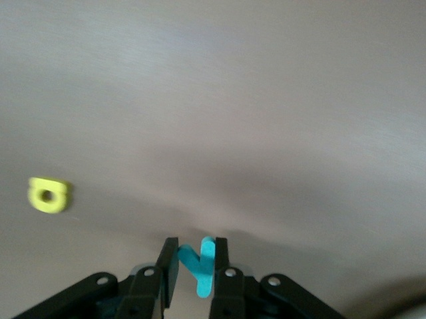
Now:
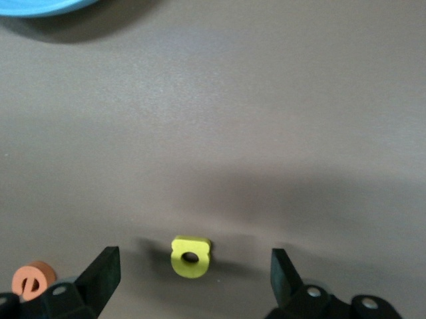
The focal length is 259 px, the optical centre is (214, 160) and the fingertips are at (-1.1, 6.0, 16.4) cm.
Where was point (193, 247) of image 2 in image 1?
[50, 186]
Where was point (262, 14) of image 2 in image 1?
out of view
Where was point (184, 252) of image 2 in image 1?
[40, 189]
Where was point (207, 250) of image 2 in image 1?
[64, 190]
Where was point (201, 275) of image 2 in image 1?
[57, 212]
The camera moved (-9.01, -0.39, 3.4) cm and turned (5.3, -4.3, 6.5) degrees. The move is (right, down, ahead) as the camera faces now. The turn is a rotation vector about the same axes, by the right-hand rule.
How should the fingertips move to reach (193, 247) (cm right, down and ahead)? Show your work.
In image 1: (50, 186)
Lens distortion: small
Corrected for the turn = (50, 186) rotated by (-5.3, 4.3, -6.5) degrees = (79, 226)
Disparity in x = 79 - 193 = -114 px
Pixels from centre = 79 - 214 = -135 px
Depth = (focal length * move right - pixels from centre * move ahead) / disparity = (259 * (-9.01) - (-135) * 3.4) / (-114) = (-2333.59 - (-459)) / (-114) = -1874.59 / (-114) = 16.4 cm
Right of the camera = (x - centre x) * depth / focal length = (193 - 214) * 16.4 / 259 = -1.3 cm
Down from the camera = (y - centre y) * depth / focal length = (247 - 160) * 16.4 / 259 = 5.5 cm
Offset = (right, down, depth) - fingertips = (-1.3, 5.5, 16.4) - (-1.1, 6.0, 16.4) = (-0.2, -0.5, 0.0) cm
Between the fingers? yes
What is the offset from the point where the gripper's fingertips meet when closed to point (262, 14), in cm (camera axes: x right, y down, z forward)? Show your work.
In image 1: out of view, so can't triangulate
Depth by eye: about 15.4 cm
Right of the camera = (x - centre x) * depth / focal length = (262 - 214) * 15.4 / 259 = 2.9 cm
Down from the camera = (y - centre y) * depth / focal length = (14 - 160) * 15.4 / 259 = -8.7 cm
Offset = (right, down, depth) - fingertips = (2.9, -8.7, 15.4) - (-1.1, 6.0, 16.4) = (4.0, -14.7, -1.0) cm
Between the fingers? no
